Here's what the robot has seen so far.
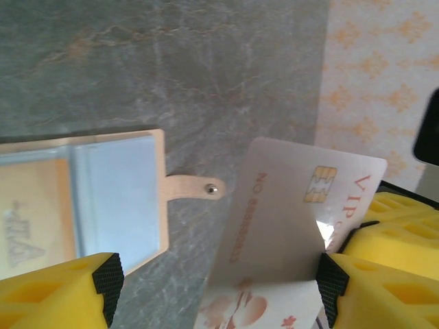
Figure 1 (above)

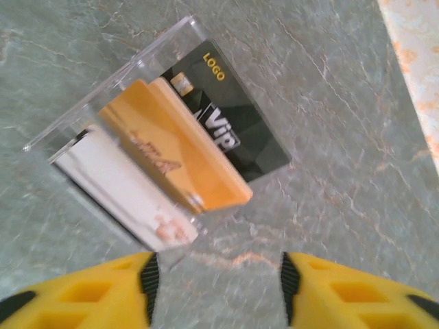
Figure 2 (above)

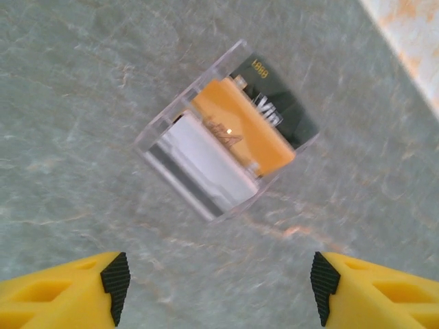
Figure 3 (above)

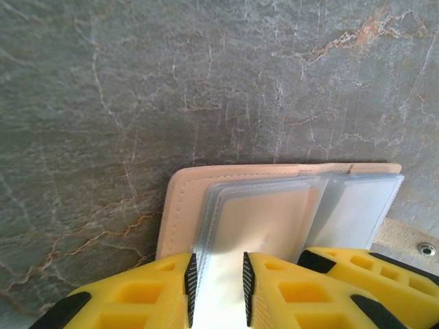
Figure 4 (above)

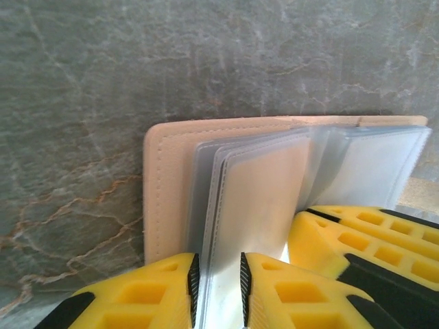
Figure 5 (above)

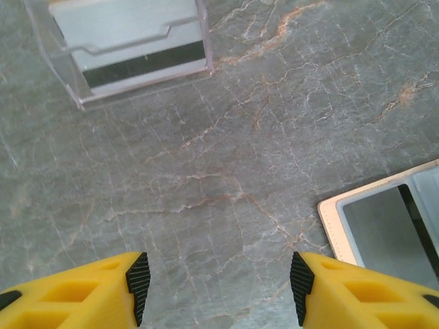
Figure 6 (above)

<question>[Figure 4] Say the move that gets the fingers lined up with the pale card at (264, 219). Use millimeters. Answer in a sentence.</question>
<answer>Shift it 18 millimeters to the right and 6 millimeters up.</answer>
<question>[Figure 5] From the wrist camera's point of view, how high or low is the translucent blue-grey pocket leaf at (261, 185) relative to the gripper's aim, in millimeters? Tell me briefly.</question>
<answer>Estimate: 22 millimeters up.</answer>
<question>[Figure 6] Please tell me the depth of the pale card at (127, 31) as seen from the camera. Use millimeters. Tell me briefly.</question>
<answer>168 millimeters from the camera.</answer>
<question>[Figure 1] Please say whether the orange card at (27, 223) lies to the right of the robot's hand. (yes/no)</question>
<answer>No.</answer>
